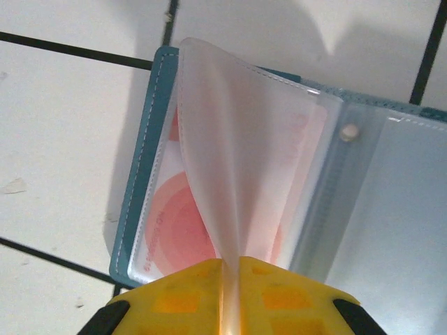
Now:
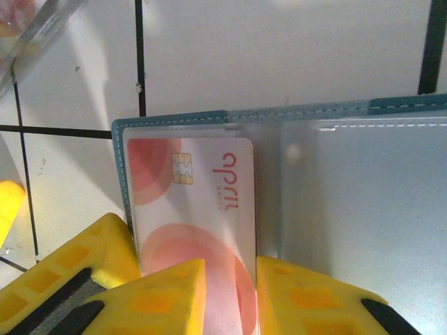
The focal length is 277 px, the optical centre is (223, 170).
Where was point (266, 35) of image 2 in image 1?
[313, 1]
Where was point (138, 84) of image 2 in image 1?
[168, 13]
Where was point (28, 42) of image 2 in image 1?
out of view
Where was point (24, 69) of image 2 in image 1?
out of view
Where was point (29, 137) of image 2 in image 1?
out of view
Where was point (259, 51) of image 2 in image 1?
[304, 12]
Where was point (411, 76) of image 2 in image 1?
[416, 60]
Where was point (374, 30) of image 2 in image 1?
[398, 19]
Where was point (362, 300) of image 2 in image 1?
on the gripper
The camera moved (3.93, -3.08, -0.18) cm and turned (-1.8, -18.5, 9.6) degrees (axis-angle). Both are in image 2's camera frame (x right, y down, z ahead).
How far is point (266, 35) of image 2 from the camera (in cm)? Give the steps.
Same point in image 1: (313, 1)
Lens distortion: small
Without the rotation = (313, 1) rotated by (1.8, 18.5, -9.6) degrees = (392, -64)
Disparity in x = 392 - 266 = 126 px
Pixels from centre = 392 - 223 = 169 px
Depth = (focal length * move right - pixels from centre * move ahead) / disparity = (277 * 3.93 - 169 * (-0.18)) / 126 = (1088.61 - (-30.42)) / 126 = 1119.03 / 126 = 8.9 cm
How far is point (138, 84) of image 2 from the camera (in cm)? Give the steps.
Same point in image 1: (168, 13)
Lens distortion: small
Without the rotation = (168, 13) rotated by (1.8, 18.5, -9.6) degrees = (232, 10)
Disparity in x = 232 - 138 = 94 px
Pixels from centre = 232 - 223 = 9 px
Depth = (focal length * move right - pixels from centre * move ahead) / disparity = (277 * 3.93 - 9 * (-0.18)) / 94 = (1088.61 - (-1.62)) / 94 = 1090.23 / 94 = 11.6 cm
